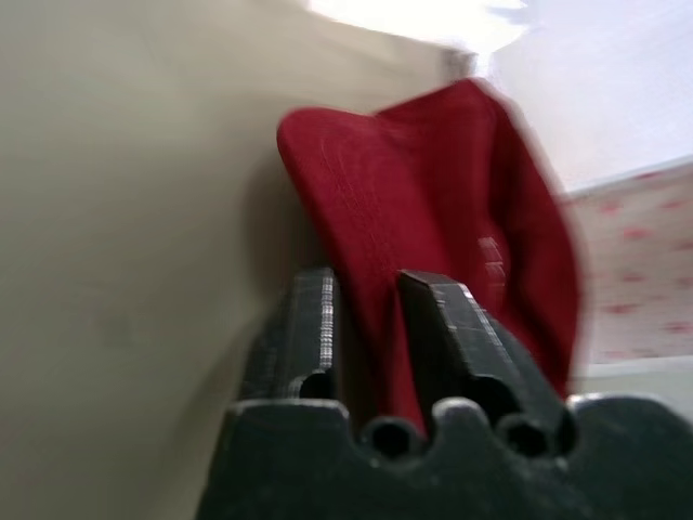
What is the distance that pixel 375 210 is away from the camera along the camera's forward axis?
131mm

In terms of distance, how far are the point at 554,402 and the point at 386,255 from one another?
2.60 inches

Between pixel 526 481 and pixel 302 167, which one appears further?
pixel 302 167

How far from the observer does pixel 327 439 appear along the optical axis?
0.058 meters

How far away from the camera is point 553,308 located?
7.99 inches

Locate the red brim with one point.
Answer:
[433,185]

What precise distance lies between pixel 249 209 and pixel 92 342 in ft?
0.159

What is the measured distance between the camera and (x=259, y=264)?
0.108 metres

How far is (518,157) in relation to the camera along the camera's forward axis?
0.210 meters

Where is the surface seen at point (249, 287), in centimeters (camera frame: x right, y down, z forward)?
(-2.3, 0.7, 10.5)

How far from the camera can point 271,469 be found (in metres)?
0.055

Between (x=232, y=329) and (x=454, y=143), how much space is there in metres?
0.131

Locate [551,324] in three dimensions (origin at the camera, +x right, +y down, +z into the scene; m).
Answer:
(0.099, 0.031, 0.201)

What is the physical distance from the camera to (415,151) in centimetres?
18.4

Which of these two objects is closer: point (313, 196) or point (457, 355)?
point (457, 355)

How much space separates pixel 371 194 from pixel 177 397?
0.262ft

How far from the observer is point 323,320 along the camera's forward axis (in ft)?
0.255

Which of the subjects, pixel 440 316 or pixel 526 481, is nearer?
pixel 526 481
